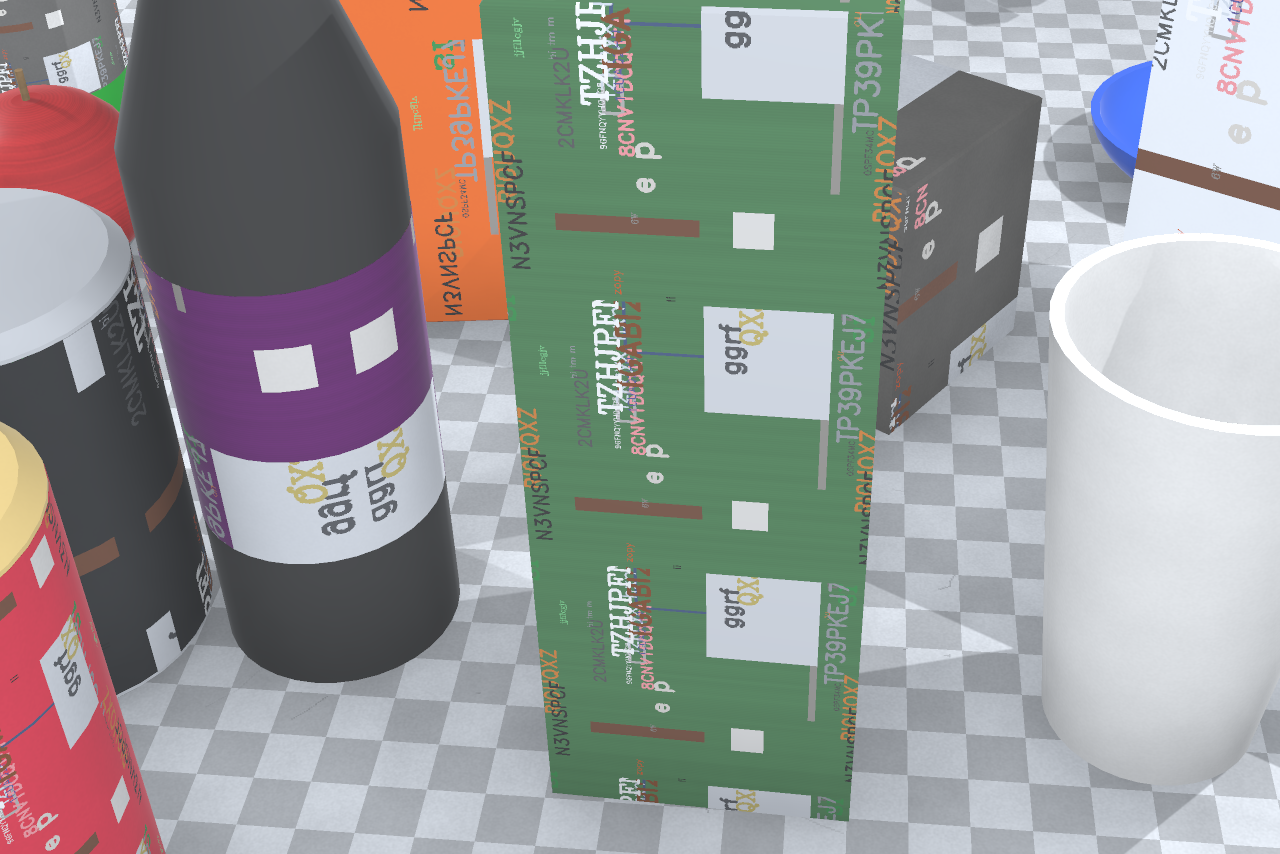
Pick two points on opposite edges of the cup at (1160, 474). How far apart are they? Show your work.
Physical size ≈ 12.5 cm
Edges: (1160, 235), (1160, 784)
Size in pixels = 784 - 235 = 549 px
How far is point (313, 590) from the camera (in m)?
0.410
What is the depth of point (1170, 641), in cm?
36.3
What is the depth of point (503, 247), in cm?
30.8
